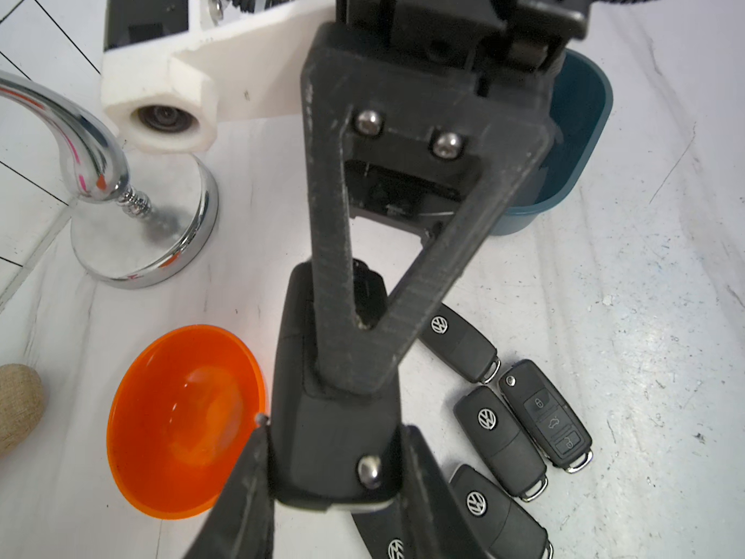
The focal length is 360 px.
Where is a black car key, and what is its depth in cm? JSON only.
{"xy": [542, 411], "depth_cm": 24.8}
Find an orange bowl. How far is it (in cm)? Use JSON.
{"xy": [189, 400], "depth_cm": 28.4}
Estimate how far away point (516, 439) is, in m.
0.24
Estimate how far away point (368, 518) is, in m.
0.24
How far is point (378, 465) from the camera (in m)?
0.08
